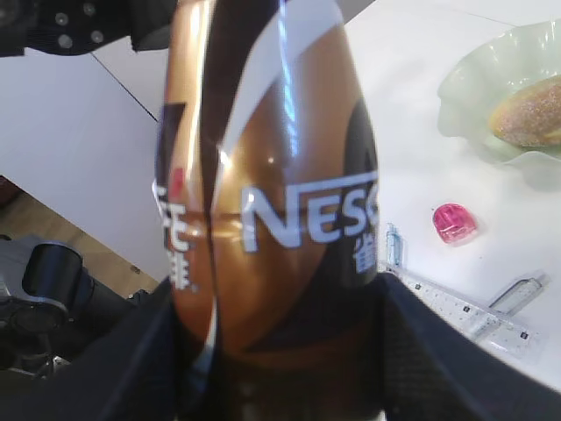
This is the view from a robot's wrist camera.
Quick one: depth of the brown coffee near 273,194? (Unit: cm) It's about 8.5 cm away.
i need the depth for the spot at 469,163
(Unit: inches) Estimated at 20.2 in.
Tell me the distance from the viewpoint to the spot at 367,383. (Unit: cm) 10.0 cm from the camera.
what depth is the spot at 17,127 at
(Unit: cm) It's roughly 111.5 cm from the lens.
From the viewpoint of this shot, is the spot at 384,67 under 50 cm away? no
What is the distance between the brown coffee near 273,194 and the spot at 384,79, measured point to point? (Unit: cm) Around 65.7 cm, point to point.
